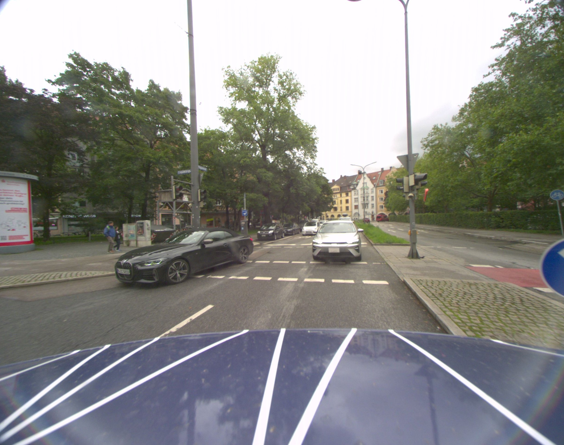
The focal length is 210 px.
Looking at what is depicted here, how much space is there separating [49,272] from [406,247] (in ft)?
50.1

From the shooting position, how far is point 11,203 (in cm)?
1118

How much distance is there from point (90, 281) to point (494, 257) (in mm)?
14571

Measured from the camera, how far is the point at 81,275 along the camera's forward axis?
7249 millimetres

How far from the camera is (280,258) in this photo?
941 cm

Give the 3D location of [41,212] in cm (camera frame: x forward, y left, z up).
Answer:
(1929, 2186, 87)

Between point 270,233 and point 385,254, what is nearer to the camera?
point 385,254

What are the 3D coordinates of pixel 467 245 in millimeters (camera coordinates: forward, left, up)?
(12308, -10963, -1342)

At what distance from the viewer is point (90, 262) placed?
934cm

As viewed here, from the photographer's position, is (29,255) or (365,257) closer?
(365,257)

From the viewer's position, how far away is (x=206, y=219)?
4769 centimetres

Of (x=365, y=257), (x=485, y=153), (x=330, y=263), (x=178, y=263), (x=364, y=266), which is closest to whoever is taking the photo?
(x=178, y=263)

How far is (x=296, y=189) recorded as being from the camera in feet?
100

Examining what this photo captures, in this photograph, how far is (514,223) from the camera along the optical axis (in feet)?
59.2

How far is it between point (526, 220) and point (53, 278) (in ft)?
99.5

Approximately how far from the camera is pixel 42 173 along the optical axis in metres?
15.7

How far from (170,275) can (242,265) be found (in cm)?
290

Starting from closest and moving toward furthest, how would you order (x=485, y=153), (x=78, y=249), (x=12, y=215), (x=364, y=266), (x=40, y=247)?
(x=364, y=266), (x=12, y=215), (x=78, y=249), (x=40, y=247), (x=485, y=153)

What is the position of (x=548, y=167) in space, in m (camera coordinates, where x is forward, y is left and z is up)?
(12.50, -16.04, 3.30)

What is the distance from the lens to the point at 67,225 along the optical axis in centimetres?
3649

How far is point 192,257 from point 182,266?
33cm

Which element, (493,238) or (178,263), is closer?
(178,263)

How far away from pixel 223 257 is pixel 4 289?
5.60 meters
